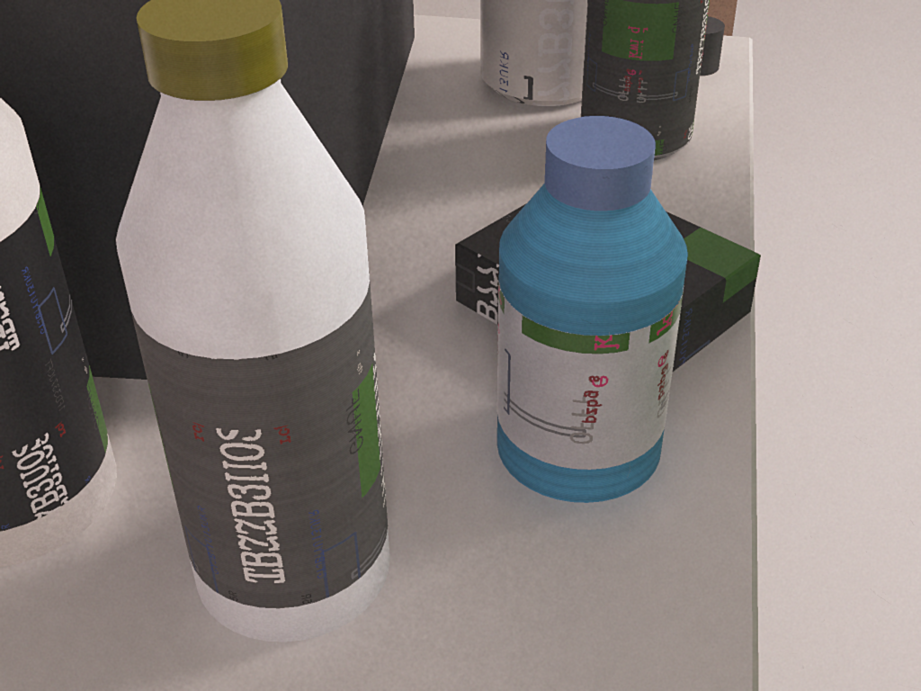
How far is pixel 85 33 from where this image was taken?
337mm

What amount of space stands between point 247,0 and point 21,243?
0.334 feet

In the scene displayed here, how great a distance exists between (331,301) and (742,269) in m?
0.206

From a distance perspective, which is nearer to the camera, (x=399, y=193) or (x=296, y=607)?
(x=296, y=607)

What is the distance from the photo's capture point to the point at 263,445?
0.926 feet

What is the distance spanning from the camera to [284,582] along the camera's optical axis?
31.4 cm

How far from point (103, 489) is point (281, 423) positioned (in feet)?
0.384

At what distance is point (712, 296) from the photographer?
0.415 m

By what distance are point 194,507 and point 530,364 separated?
10.5 centimetres

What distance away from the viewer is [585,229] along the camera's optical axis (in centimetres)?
31.9

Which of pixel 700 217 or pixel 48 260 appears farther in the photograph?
pixel 700 217

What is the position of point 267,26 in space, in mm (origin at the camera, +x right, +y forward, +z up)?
(-40, 238, 65)

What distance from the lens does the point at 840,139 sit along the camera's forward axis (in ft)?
7.094

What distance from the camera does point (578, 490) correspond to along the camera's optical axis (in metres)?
0.367

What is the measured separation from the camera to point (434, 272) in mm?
471

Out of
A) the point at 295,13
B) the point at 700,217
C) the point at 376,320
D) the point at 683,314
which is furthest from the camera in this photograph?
the point at 700,217

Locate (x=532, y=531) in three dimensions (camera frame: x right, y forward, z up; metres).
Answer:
(0.023, 0.361, -0.058)
